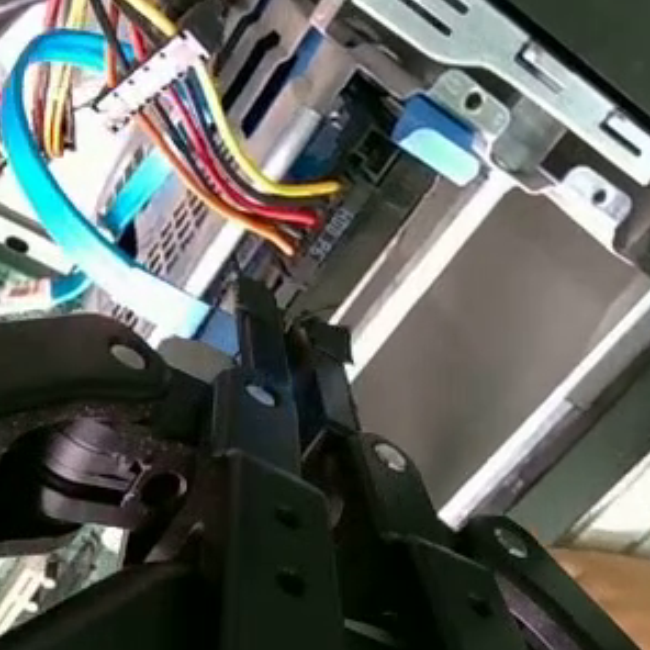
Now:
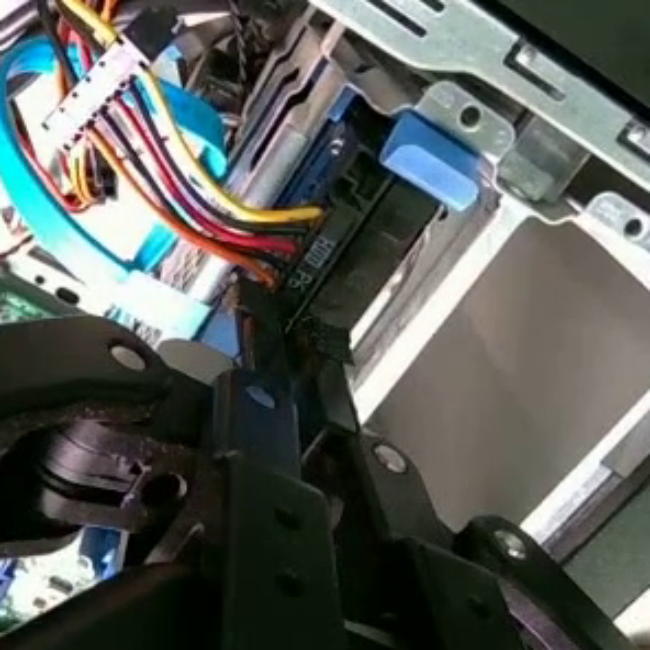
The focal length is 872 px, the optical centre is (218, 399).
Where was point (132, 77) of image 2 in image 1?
[189, 69]
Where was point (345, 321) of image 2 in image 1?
[347, 285]
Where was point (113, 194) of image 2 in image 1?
[72, 146]
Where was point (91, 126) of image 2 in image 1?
[140, 111]
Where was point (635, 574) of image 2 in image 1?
[590, 490]
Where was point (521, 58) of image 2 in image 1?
[528, 55]
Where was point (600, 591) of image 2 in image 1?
[561, 506]
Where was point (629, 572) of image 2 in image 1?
[585, 488]
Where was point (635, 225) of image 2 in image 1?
[601, 194]
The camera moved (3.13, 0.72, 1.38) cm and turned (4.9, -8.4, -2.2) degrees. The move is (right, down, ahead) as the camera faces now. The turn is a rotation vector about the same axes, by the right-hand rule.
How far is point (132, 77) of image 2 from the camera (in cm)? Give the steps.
Same point in image 1: (189, 69)
Lens distortion: small
With the camera's turn undone = (189, 69) rotated by (-4.9, 8.4, 2.2) degrees = (327, 152)
Disparity in x = 327 − 132 = 195 px
Pixels from centre = 327 − 218 = 109 px
Depth = (focal length × move right − pixels from centre × move ahead) ÷ disparity = (872 × 3.13 − 109 × 1.38) ÷ 195 = (2729.36 − 150.42) ÷ 195 = 2578.94 ÷ 195 = 13.2 cm
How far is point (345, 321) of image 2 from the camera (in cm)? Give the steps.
Same point in image 1: (347, 285)
Lens distortion: small
With the camera's turn undone = (347, 285) rotated by (-4.9, 8.4, 2.2) degrees = (483, 365)
Disparity in x = 483 − 345 = 138 px
Pixels from centre = 483 − 218 = 265 px
Depth = (focal length × move right − pixels from centre × move ahead) ÷ disparity = (872 × 3.13 − 265 × 1.38) ÷ 138 = (2729.36 − 365.7) ÷ 138 = 2363.66 ÷ 138 = 17.1 cm
